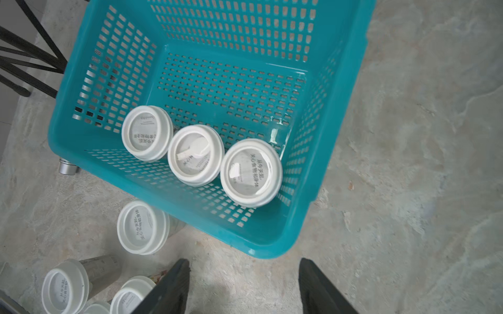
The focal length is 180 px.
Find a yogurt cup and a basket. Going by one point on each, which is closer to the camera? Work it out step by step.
Yogurt cup: pixel (252, 168), depth ≈ 20.3 cm
Basket: pixel (249, 68), depth ≈ 29.5 cm
Comparison: 20.3 < 29.5
Answer: yogurt cup
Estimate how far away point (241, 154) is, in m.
0.20
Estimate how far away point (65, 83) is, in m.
0.25
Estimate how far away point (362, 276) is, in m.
0.23
